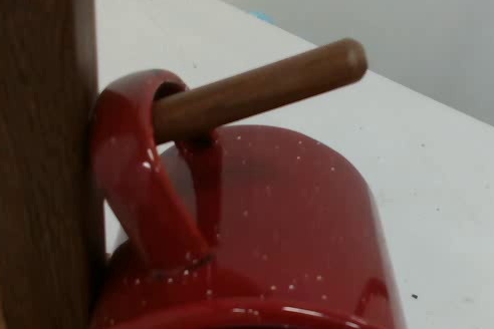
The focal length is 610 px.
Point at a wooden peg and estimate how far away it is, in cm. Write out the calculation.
Pixel: (253, 86)
Opposite edges: (153, 125), (365, 56)
Size in the image = √((365 - 153)² + (125 - 56)²) = 223 px
Actual size ≈ 4.8 cm
Distance = focal length · actual size / size in the image = 610 · 4.8 / 223 = 13.1 cm
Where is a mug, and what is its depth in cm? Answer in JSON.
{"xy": [284, 237], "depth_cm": 14.3}
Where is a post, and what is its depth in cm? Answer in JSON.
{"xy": [38, 177], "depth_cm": 13.0}
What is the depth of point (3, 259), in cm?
14.5
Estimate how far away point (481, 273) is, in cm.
34.6
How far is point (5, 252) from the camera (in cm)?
14.4
